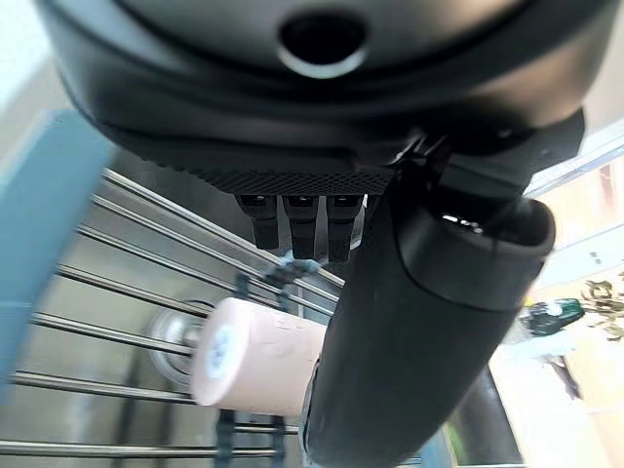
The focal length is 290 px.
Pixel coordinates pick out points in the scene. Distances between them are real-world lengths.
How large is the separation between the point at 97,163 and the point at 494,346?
0.701 feet

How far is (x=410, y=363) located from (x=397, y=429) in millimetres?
26

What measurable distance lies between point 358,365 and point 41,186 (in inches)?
6.88

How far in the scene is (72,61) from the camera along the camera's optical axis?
1.72 inches

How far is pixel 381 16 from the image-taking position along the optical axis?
0.037m

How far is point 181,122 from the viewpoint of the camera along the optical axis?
0.050 m

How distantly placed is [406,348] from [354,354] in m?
0.014

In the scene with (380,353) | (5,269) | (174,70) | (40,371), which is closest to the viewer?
(174,70)

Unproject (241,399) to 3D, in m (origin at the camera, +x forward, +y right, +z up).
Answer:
(0.178, -0.051, -0.092)

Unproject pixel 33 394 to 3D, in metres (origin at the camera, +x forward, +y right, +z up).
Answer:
(0.154, -0.156, -0.078)

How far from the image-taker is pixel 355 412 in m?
0.083

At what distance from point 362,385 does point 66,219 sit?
167 mm

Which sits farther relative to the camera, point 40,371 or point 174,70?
point 40,371

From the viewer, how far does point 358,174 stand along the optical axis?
74 mm

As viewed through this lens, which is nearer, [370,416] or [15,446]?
[370,416]

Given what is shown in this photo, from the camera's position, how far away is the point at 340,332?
7.8cm

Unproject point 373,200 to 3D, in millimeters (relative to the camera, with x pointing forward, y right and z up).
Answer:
(86, 14, 14)

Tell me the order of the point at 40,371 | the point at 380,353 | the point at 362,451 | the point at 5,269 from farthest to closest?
the point at 40,371
the point at 5,269
the point at 362,451
the point at 380,353

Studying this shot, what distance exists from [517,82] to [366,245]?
41 millimetres

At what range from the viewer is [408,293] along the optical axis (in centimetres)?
6.1

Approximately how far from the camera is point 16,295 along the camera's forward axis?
12.4cm

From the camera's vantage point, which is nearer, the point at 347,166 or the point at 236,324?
the point at 347,166

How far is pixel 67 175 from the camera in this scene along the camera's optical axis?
156 mm
